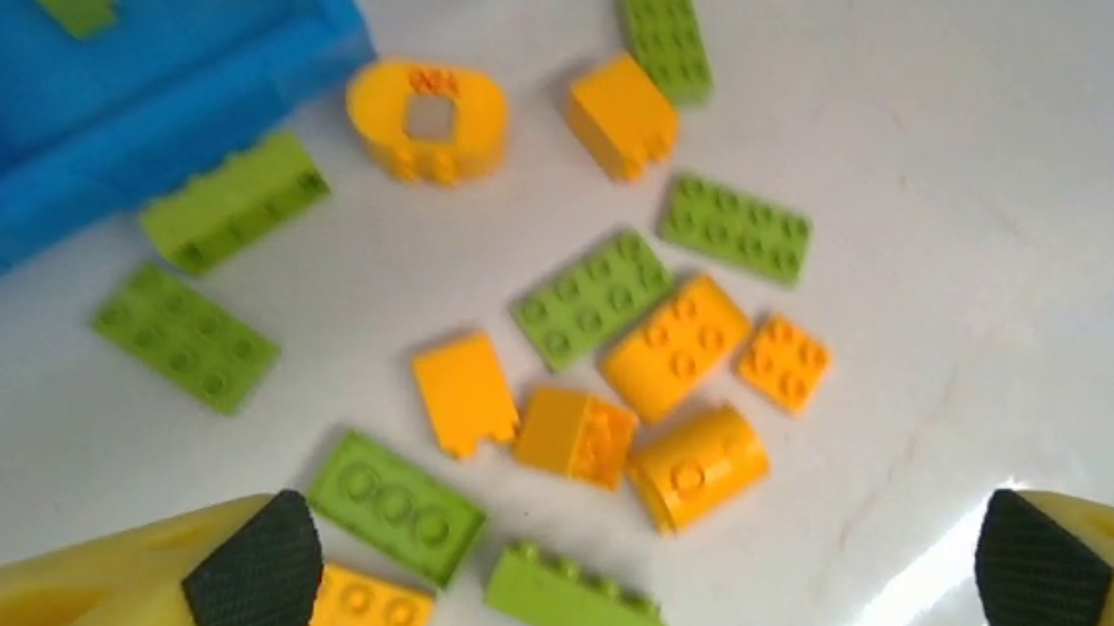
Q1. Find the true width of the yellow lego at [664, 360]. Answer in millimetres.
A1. The yellow lego at [664, 360]: about 32 mm.

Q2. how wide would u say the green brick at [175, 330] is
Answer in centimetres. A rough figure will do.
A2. About 3 cm, judging by the image.

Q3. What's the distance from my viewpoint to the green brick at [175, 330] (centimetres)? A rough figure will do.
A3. 30 cm, roughly.

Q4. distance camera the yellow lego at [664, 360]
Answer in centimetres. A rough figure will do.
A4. Approximately 31 cm.

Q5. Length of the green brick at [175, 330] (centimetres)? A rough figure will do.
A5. I'd put the green brick at [175, 330] at 7 cm.

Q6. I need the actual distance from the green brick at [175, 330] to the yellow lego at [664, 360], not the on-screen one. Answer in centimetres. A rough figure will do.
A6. The distance is about 19 cm.

